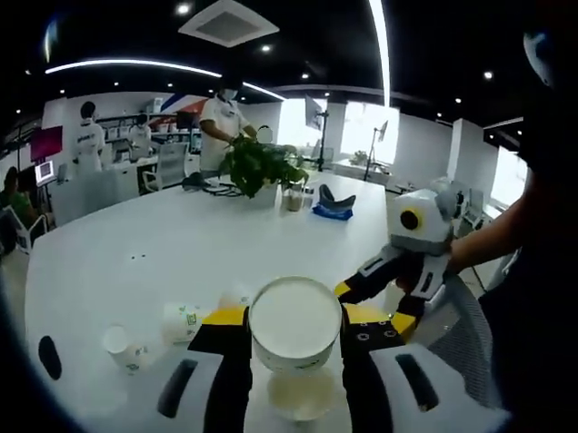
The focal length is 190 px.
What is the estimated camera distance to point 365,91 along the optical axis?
3978 millimetres

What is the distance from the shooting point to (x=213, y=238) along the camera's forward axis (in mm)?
565

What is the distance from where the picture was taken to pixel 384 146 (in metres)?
4.709

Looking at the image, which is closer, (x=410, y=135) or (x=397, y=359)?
(x=397, y=359)

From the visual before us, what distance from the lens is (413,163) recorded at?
439.8cm

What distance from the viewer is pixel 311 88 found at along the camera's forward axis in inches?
181.02

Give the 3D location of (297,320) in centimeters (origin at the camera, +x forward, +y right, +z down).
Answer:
(9.0, 0.4, 5.4)

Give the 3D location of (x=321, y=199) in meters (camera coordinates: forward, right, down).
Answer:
(0.843, 0.143, -0.077)

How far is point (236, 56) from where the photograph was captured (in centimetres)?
309.8

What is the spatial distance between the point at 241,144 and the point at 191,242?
469 millimetres

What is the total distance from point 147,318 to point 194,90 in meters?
6.428

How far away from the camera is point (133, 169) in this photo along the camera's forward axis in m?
1.963

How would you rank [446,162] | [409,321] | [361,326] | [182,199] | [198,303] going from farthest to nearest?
[446,162]
[182,199]
[198,303]
[409,321]
[361,326]

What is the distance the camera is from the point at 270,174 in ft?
2.547

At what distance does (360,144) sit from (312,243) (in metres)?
5.214

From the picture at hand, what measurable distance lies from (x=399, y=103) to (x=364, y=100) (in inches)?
41.45

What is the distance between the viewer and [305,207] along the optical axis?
0.912 meters

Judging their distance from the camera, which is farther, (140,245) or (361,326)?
(140,245)

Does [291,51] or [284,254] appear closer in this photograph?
[284,254]

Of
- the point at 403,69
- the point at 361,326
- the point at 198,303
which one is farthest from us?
the point at 403,69

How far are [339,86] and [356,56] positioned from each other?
1.445 meters

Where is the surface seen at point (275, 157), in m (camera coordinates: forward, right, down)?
(0.764, -0.055, -0.243)

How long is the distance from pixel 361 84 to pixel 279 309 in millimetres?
5414
